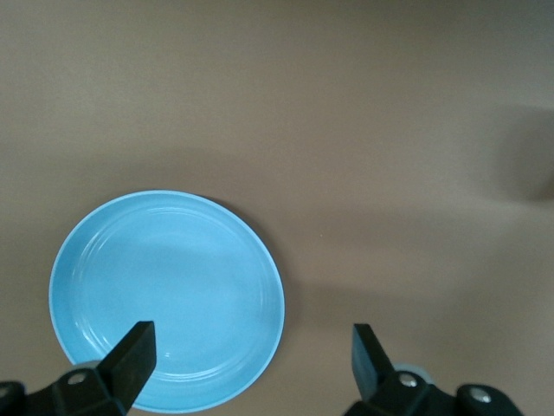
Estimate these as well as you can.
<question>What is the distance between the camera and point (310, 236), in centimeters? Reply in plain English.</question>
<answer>Maybe 29 centimetres.</answer>
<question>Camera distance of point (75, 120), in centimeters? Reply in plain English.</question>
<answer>About 28 centimetres from the camera.</answer>
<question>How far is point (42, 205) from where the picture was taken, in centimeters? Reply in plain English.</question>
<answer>The depth is 30 centimetres.</answer>
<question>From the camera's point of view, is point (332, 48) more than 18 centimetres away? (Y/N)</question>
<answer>Y</answer>
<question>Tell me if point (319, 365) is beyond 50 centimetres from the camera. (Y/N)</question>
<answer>N</answer>
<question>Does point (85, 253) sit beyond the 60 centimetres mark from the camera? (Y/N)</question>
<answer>N</answer>
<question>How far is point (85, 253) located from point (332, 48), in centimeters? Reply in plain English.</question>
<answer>About 27 centimetres apart.</answer>
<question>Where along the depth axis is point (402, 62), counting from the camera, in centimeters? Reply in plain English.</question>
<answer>It's roughly 27 centimetres from the lens.</answer>
